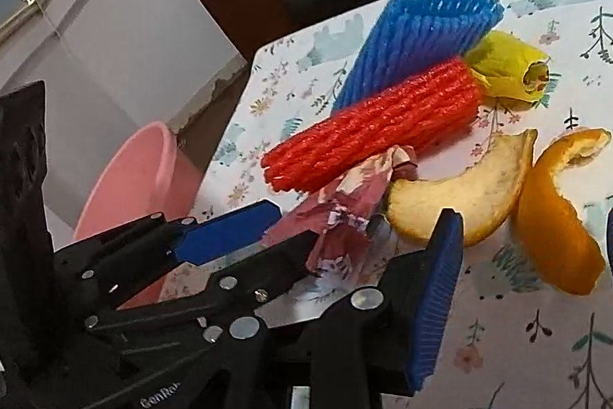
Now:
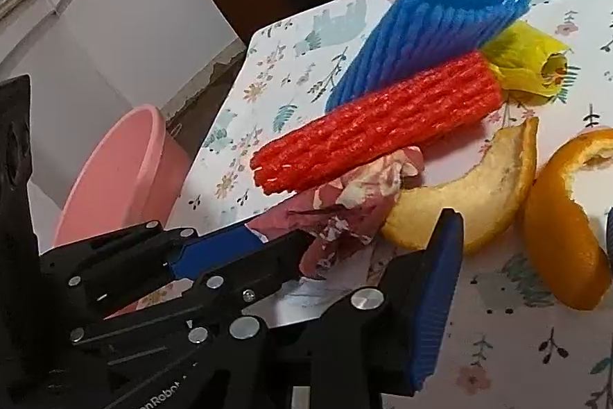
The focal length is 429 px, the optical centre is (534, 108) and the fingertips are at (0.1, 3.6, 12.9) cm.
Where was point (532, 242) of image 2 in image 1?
[523, 234]
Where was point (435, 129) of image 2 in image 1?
[422, 126]
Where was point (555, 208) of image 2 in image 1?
[545, 203]
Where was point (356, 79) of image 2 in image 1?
[354, 88]
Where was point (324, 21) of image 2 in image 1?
[325, 37]
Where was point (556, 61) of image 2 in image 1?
[538, 69]
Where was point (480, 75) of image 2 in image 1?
[460, 75]
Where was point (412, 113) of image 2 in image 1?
[401, 112]
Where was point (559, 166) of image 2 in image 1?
[547, 166]
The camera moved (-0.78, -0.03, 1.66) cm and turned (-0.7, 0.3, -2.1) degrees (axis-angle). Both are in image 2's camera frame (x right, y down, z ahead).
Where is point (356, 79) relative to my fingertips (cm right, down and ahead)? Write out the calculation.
Same point in image 1: (354, 88)
Lens distortion: small
With the camera's turn undone = (354, 88) rotated by (0.7, -0.3, 2.1) degrees = (352, 76)
Parallax in x = 352 − 356 = -4 px, too small to triangulate
Depth by eye ≈ 15.1 cm
Right of the camera ≈ -6.7 cm
Down from the camera ≈ -1.1 cm
Offset = (right, down, depth) − fingertips = (-6.7, -1.1, 15.1) − (0.1, 3.6, 12.9) = (-6.8, -4.7, 2.2) cm
Is that point where the fingertips would close? no
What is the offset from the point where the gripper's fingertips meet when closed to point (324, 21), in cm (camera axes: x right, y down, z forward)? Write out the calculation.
Same point in image 1: (325, 37)
Lens distortion: too large to triangulate
Depth by eye ≈ 28.8 cm
Right of the camera ≈ -15.6 cm
Down from the camera ≈ -6.5 cm
Offset = (right, down, depth) − fingertips = (-15.6, -6.5, 28.8) − (0.1, 3.6, 12.9) = (-15.7, -10.1, 15.9) cm
Is that point where the fingertips would close? no
